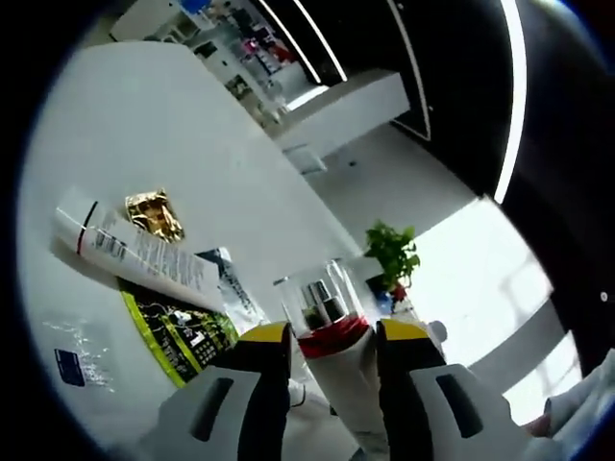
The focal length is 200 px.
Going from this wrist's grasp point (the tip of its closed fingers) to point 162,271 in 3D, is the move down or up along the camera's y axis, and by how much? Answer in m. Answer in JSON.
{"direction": "up", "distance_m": 0.023}

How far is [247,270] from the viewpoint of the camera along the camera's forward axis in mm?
268

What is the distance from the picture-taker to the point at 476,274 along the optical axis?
6.130 feet

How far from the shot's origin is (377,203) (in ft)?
9.009

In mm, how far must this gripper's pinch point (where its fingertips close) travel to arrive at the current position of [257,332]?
48

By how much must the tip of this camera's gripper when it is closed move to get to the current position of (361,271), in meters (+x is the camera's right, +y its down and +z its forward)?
(0.177, 0.133, 0.924)

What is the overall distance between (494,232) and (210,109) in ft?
9.432

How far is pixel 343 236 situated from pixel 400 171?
200.0 centimetres

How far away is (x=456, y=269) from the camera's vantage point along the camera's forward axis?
1997mm

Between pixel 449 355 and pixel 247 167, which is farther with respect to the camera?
pixel 449 355

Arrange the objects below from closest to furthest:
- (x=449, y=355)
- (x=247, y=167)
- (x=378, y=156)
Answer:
(x=247, y=167)
(x=449, y=355)
(x=378, y=156)

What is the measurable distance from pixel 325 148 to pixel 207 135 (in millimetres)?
2617

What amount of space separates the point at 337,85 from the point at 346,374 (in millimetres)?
3164

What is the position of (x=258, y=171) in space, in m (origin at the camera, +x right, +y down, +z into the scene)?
(-0.194, -0.178, 0.515)

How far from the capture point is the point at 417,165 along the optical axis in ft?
8.963

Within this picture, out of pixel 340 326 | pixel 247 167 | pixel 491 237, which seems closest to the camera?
pixel 340 326

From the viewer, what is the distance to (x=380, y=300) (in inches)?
43.25

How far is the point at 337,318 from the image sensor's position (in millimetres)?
101

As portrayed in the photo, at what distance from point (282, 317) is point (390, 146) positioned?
338.9 centimetres

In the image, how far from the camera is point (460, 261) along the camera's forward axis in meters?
2.013

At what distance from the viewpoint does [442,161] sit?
2605 mm

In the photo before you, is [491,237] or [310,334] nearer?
[310,334]

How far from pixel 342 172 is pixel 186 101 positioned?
3.002 meters

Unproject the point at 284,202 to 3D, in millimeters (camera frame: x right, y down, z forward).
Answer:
(-131, -102, 594)

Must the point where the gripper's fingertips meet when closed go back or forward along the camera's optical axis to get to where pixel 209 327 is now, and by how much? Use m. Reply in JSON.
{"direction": "forward", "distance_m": 0.029}

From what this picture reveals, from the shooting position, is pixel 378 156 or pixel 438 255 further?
pixel 378 156

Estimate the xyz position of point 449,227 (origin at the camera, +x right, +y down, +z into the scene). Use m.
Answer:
(1.514, -0.116, 2.238)
